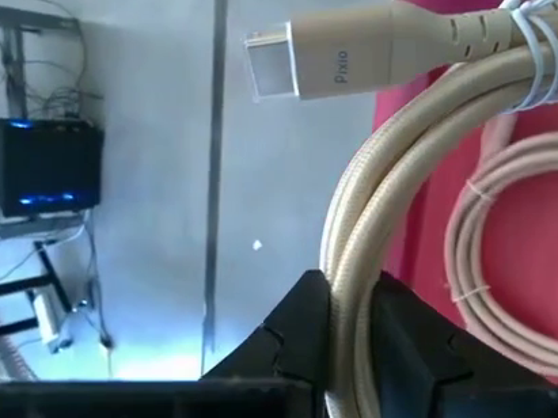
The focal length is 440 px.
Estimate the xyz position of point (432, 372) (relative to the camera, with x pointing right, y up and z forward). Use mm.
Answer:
(22, -23, 61)

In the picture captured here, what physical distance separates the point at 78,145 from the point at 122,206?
1.322 ft

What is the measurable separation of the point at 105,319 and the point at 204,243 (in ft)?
4.179

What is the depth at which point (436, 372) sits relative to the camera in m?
0.060

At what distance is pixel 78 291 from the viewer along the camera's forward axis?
10.065ft

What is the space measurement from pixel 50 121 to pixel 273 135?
4.678 feet

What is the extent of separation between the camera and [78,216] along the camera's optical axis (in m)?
2.859

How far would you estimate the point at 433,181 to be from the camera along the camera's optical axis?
282 mm

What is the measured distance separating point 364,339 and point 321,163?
140.3 cm

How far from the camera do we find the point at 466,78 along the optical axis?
0.090 meters

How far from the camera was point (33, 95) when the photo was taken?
2599mm

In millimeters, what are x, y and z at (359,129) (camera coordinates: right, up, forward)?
(249, 244, 1353)

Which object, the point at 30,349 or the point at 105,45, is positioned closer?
the point at 105,45

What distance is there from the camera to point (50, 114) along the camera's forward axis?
8.579ft

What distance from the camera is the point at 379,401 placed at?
0.292ft

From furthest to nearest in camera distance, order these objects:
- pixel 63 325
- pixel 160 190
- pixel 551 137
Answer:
1. pixel 63 325
2. pixel 160 190
3. pixel 551 137

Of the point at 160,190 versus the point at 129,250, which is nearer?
the point at 160,190
